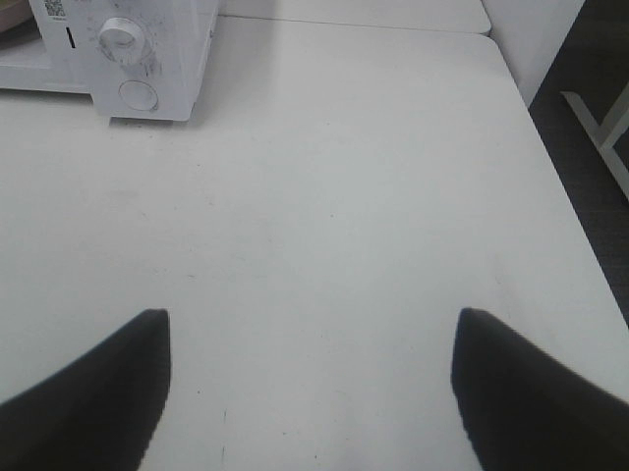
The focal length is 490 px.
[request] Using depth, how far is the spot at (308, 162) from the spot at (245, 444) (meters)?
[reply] 0.277 m
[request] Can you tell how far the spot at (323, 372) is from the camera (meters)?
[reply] 0.362 m
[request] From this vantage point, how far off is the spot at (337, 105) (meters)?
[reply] 0.573 m
